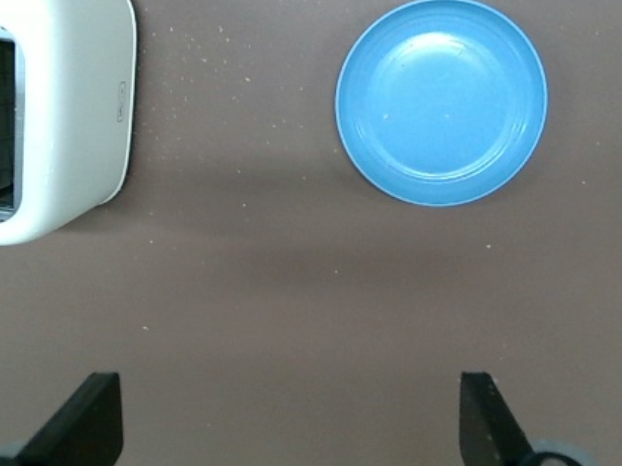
1. Sharing only one half of the picture, left or right, which half would mostly show the toaster?
Left
2. Should someone behind the camera, looking the same way, grab the toaster with their left or right hand to avoid reaching across their body?
Left
